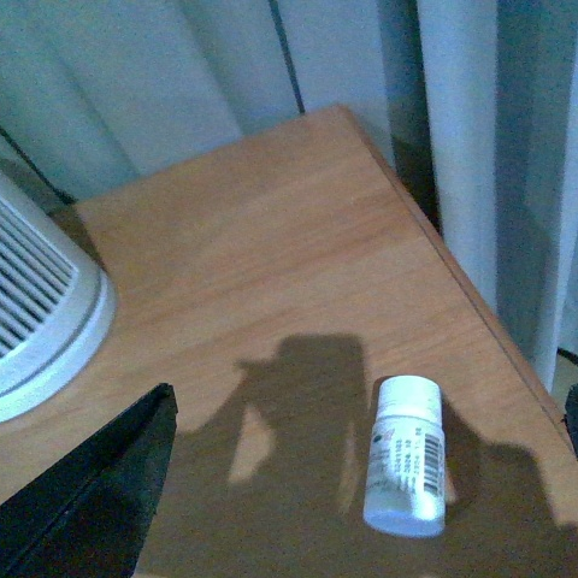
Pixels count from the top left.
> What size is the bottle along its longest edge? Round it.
About 6 cm
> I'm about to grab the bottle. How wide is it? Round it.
About 3 cm
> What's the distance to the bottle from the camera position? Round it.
About 18 cm
